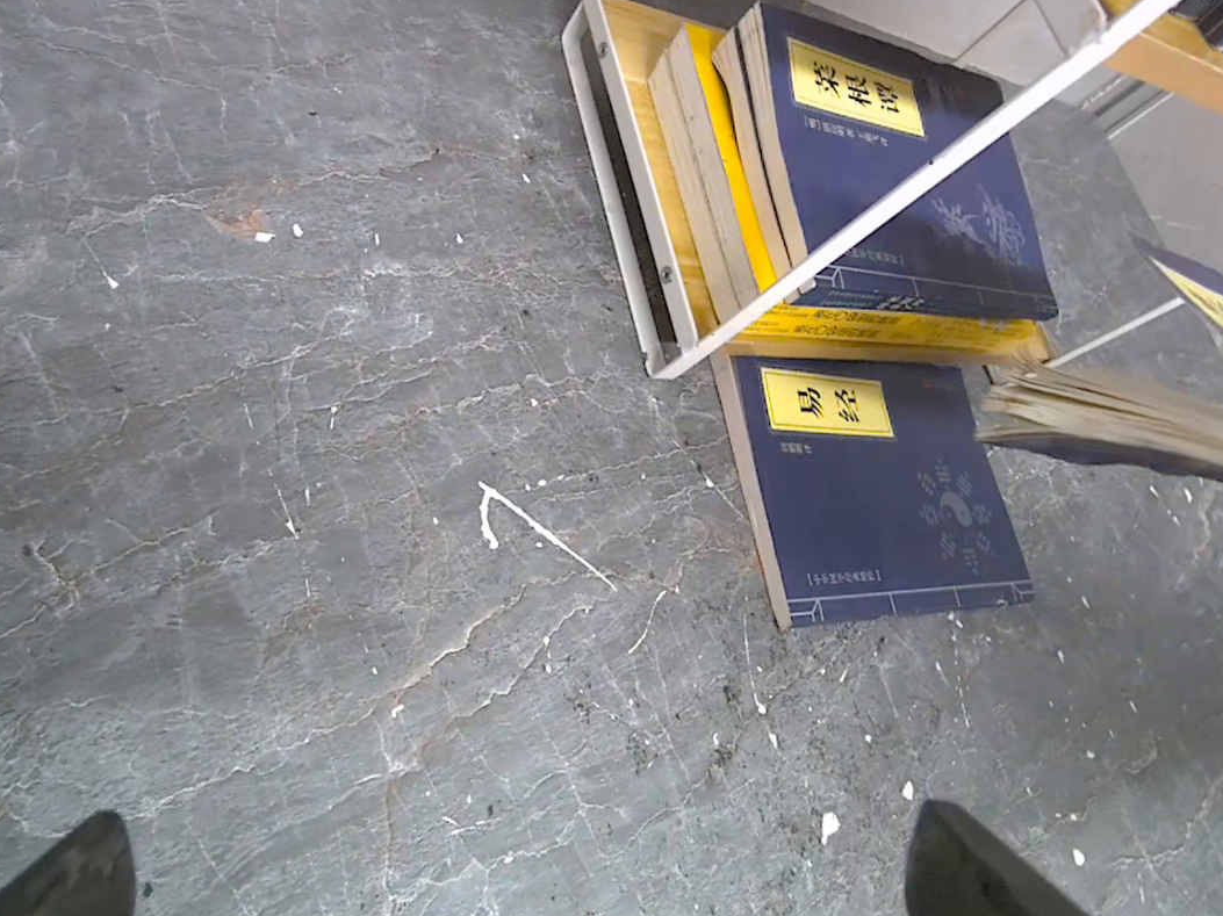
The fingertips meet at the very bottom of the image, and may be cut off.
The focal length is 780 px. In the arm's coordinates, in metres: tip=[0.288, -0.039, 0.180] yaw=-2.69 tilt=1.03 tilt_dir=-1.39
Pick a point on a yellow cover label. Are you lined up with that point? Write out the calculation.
Yellow cover label: pixel (832, 83)
Spot straight below the gripper: (284, 880)
Offset right in the image ≈ 0.194 m
Offset up in the image ≈ 0.304 m
Image right, in the arm's axes = (cos(yaw), sin(yaw)) = (cos(-2.69), sin(-2.69)) = (-0.900, -0.436)
Image up, in the arm's axes = (-sin(yaw), cos(yaw)) = (0.436, -0.900)
Move = offset right · image right + offset up · image up = 0.194 · (-0.900, -0.436) + 0.304 · (0.436, -0.900) = (-0.042, -0.358) m
New position = tip + move = (0.288, -0.039) + (-0.042, -0.358) = (0.246, -0.397) m
Length of the move = √((-0.042)² + (-0.358)²) = 0.360 m
Lined up (within 0.02 m)? 0.360 ≥ 0.02, so no
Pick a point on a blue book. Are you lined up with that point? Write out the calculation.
Blue book: pixel (870, 489)
Spot straight below the gripper: (284, 880)
Offset right in the image ≈ 0.270 m
Offset up in the image ≈ 0.161 m
Image right, in the arm's axes = (cos(yaw), sin(yaw)) = (cos(-2.69), sin(-2.69)) = (-0.900, -0.436)
Image up, in the arm's axes = (-sin(yaw), cos(yaw)) = (0.436, -0.900)
Move = offset right · image right + offset up · image up = 0.270 · (-0.900, -0.436) + 0.161 · (0.436, -0.900) = (-0.173, -0.263) m
New position = tip + move = (0.288, -0.039) + (-0.173, -0.263) = (0.115, -0.302) m
Length of the move = √((-0.173)² + (-0.263)²) = 0.315 m
Lined up (within 0.02 m)? 0.315 ≥ 0.02, so no
